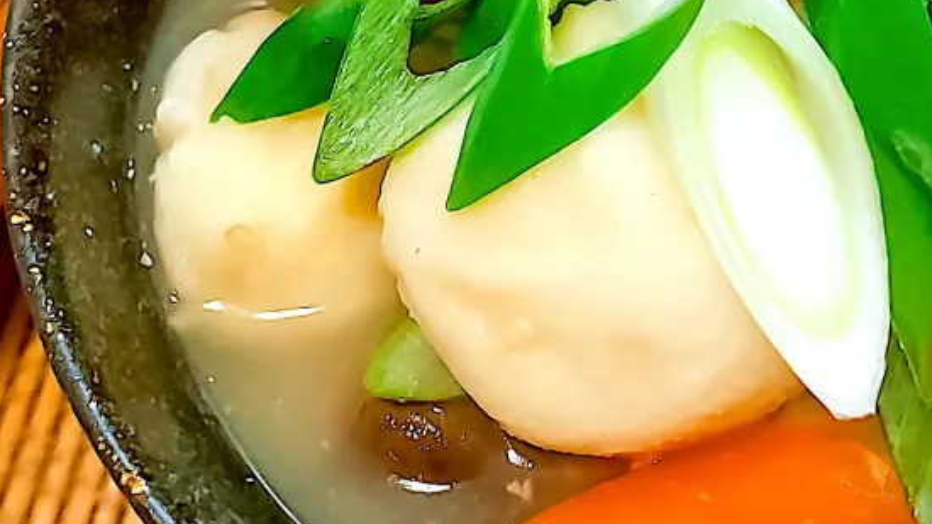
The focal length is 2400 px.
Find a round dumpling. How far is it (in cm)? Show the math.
Location: (580, 287)
Edge pixels: (414, 144), (746, 419)
Span in pixels = sqrt((746 - 414)**2 + (419 - 144)**2) = 431 px
Physical span ~ 3.9 cm
Distance = focal length * physical span / span in pixels = 2400 * 3.9 / 431 = 21.7 cm
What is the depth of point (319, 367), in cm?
24.6
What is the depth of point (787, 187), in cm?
21.1
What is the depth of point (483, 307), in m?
0.220
